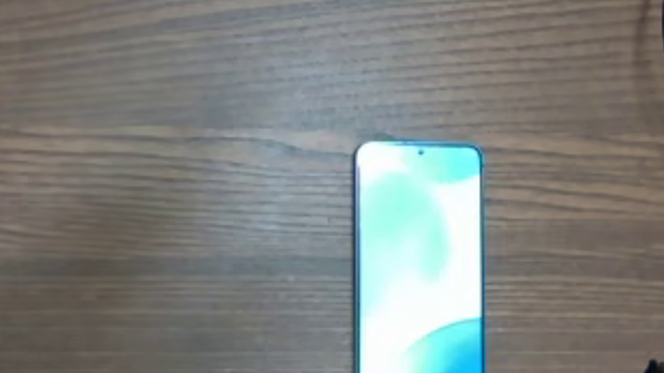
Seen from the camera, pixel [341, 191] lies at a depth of 0.404 meters.
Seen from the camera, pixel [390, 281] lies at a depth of 0.400 meters.
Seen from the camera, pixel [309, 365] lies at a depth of 0.398 meters.
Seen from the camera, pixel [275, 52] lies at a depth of 0.399 meters.
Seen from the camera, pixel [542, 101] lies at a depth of 0.428 meters.
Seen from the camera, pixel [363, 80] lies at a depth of 0.408 meters.
